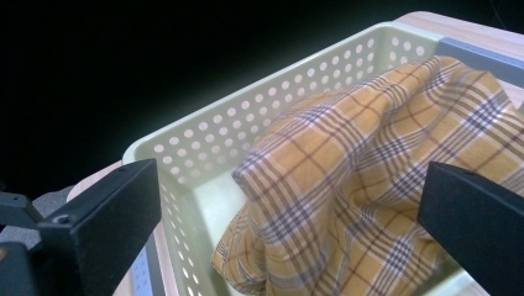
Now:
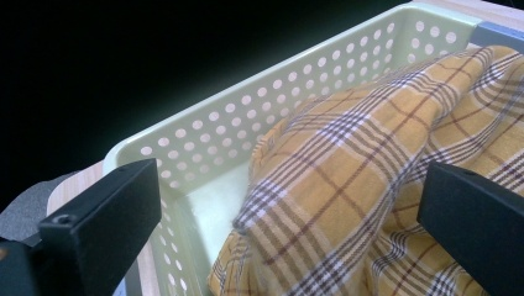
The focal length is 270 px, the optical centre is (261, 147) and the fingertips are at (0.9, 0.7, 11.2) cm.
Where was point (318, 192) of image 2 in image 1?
[292, 156]
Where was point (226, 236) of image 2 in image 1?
[228, 224]
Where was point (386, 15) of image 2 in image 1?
[365, 32]
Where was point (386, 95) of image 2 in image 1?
[349, 92]
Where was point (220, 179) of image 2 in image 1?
[222, 176]
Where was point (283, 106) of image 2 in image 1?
[278, 111]
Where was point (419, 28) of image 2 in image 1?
[395, 44]
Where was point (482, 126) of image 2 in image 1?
[431, 118]
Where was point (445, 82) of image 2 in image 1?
[397, 83]
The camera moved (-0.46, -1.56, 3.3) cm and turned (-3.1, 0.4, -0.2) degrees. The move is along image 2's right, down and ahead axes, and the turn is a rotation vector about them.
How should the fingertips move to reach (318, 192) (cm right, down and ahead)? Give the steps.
Match in image 1: (292, 156)
Lens distortion: small
Without the rotation = (292, 156) rotated by (3.1, -0.4, 0.2) degrees = (290, 141)
Shift in y = 141 - 192 = -51 px
Pixels from centre = 141 - 147 = -6 px
Depth = (focal length × move down - pixels from centre × move ahead) / shift = (270 × (-1.56) - (-6) × 3.3) / (-51) = (-421.2 - (-19.8)) / (-51) = -401.4 / (-51) = 7.9 cm
Right of the camera = (x - centre x) × depth / focal length = (318 - 261) × 7.9 / 270 = 1.7 cm
Down from the camera = (y - centre y) × depth / focal length = (192 - 147) × 7.9 / 270 = 1.3 cm
From the fingertips = (right, down, depth) - fingertips = (1.7, 1.3, 7.9) - (0.9, 0.7, 11.2) = (0.8, 0.6, -3.3) cm
Would the fingertips close on that exact spot? maybe
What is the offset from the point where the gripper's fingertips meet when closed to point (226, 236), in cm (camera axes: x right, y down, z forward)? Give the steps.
Match in image 1: (228, 224)
Lens distortion: small
Without the rotation = (228, 224) rotated by (3.1, -0.4, 0.2) degrees = (226, 208)
Shift in y = 208 - 236 = -28 px
Pixels from centre = 208 - 147 = 61 px
Depth = (focal length × move down - pixels from centre × move ahead) / shift = (270 × (-1.56) - 61 × 3.3) / (-28) = (-421.2 - 201.3) / (-28) = -622.5 / (-28) = 22.2 cm
Right of the camera = (x - centre x) × depth / focal length = (226 - 261) × 22.2 / 270 = -2.9 cm
Down from the camera = (y - centre y) × depth / focal length = (236 - 147) × 22.2 / 270 = 7.3 cm
From the fingertips = (right, down, depth) - fingertips = (-2.9, 7.3, 22.2) - (0.9, 0.7, 11.2) = (-3.8, 6.6, 11.0) cm
Would the fingertips close on that exact spot? no
